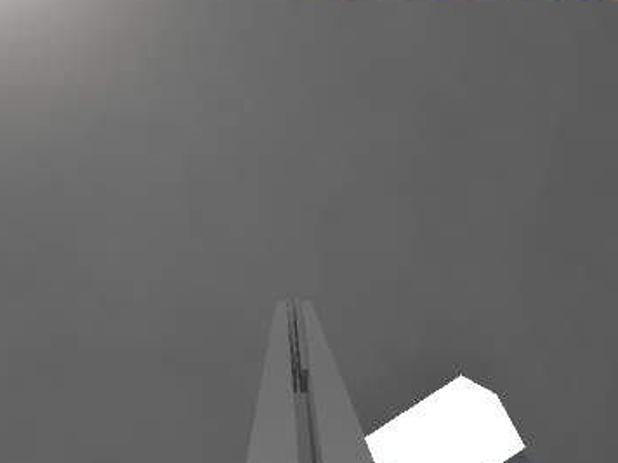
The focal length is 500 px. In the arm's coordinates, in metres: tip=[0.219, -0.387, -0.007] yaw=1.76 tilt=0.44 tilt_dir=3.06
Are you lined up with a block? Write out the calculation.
Block: pixel (441, 448)
Where the gripper would land: (265, 287)
Error right in the picture ≈ 0.083 m
Error up in the picture ≈ -0.075 m
Picture right, in the arm's axes = (cos(yaw), sin(yaw)) = (cos(1.76), sin(1.76)) = (-0.188, 0.982)
Picture up, in the arm's axes = (-sin(yaw), cos(yaw)) = (-0.982, -0.188)
Move = error right · picture right + error up · picture up = 0.083 · (-0.188, 0.982) + (-0.075) · (-0.982, -0.188) = (0.058, 0.096) m
Goal = tip + move = (0.219, -0.387) + (0.058, 0.096) = (0.277, -0.291) m
Distance to move = √(0.058² + 0.096²) = 0.112 m
Lined up (within 0.02 m)? 0.112 ≥ 0.02, so no
